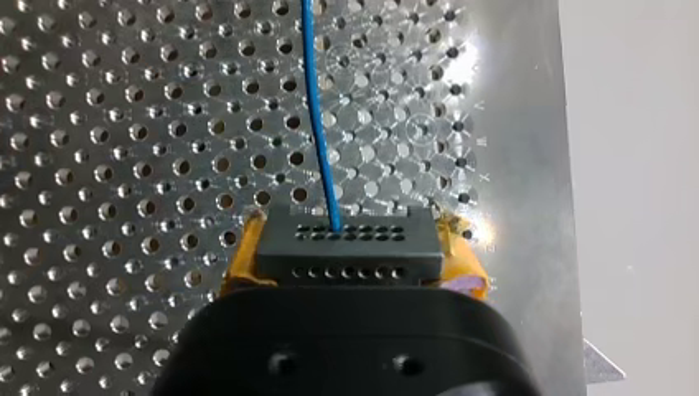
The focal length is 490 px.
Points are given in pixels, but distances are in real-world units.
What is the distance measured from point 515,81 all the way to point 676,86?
0.340 feet

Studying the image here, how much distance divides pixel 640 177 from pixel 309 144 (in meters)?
0.201

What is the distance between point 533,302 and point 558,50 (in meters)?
0.148

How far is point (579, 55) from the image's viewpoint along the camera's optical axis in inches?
11.71

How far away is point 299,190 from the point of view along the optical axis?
0.282 m

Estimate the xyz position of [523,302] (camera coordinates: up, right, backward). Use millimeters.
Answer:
(-54, 101, -293)

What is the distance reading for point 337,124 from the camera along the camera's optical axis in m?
0.280

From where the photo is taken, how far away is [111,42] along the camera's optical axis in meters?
0.272

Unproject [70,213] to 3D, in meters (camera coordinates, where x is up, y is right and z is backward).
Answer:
(-0.001, -0.153, -0.272)

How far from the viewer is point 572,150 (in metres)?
0.299

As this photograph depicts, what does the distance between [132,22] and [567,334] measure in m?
0.304

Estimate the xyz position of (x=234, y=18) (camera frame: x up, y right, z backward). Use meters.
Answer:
(0.105, -0.063, -0.271)

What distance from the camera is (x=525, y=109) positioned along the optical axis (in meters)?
0.289

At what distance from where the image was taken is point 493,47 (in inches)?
11.28

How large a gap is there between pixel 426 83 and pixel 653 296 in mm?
191

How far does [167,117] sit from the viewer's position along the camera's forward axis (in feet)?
0.884

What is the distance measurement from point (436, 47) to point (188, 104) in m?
0.141

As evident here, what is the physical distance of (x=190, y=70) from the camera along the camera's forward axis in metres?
0.272
